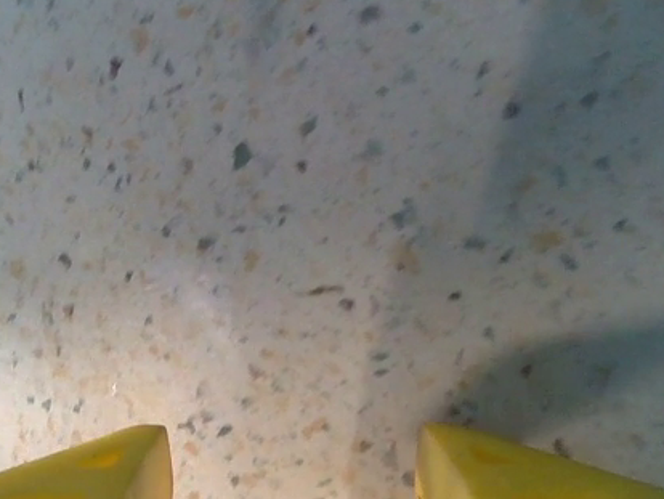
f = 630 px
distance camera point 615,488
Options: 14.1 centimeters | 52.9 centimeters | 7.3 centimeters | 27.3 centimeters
7.3 centimeters
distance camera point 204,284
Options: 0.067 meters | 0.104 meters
0.104 meters
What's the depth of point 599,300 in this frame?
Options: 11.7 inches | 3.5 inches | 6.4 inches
3.5 inches
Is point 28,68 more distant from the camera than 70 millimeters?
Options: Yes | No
Yes
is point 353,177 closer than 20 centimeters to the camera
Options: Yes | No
Yes
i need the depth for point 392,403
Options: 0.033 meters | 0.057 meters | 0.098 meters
0.098 meters
